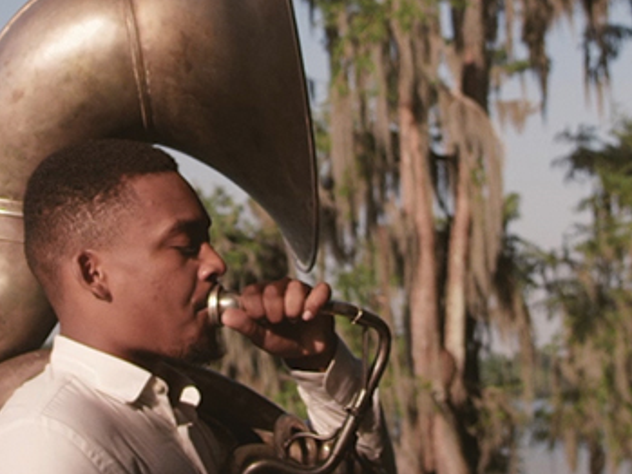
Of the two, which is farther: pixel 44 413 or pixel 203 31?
pixel 203 31

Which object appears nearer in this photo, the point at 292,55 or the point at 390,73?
the point at 292,55

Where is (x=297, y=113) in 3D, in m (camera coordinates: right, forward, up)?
(-0.03, 2.58, 0.20)

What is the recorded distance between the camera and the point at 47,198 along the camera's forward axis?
203 centimetres

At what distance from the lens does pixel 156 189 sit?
78.7 inches

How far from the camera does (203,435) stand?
2.17 meters

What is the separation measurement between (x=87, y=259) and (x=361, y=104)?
16.2 metres

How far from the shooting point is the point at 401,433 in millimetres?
18485

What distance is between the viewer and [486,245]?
712 inches

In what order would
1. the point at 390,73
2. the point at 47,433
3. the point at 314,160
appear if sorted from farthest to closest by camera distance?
the point at 390,73
the point at 314,160
the point at 47,433

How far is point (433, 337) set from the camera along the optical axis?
18.4 meters

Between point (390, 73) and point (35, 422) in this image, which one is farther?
point (390, 73)

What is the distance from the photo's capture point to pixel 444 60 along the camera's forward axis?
18.5m

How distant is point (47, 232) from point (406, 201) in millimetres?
16405

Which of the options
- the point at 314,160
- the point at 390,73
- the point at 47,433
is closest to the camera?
the point at 47,433

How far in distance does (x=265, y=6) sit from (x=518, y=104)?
1718 cm

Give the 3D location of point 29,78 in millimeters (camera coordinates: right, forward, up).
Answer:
(-494, 2691, 274)

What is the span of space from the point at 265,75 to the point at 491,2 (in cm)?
1711

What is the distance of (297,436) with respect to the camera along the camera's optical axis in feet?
7.03

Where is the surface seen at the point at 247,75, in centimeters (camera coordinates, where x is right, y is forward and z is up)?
(-11, 263, 27)

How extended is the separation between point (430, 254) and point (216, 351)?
16.3 meters

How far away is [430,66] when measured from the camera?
1811 centimetres

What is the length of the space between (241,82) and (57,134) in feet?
1.10
